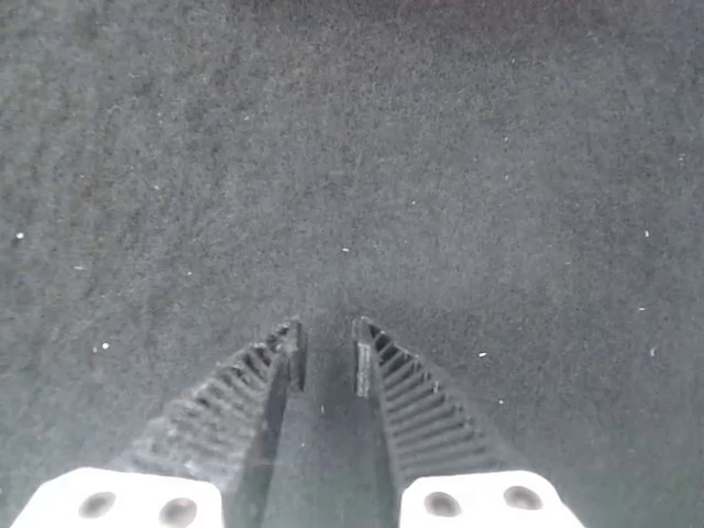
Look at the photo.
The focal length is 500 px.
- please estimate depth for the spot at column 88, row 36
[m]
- 0.163 m
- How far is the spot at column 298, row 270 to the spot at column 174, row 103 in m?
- 0.068 m
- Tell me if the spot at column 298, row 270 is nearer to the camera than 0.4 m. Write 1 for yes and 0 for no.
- 1
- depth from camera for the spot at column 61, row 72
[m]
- 0.163 m
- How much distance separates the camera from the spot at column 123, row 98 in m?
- 0.164 m
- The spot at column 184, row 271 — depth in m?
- 0.161 m
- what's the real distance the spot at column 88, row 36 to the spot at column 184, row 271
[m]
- 0.082 m
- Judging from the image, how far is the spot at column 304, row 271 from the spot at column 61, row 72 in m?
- 0.102 m
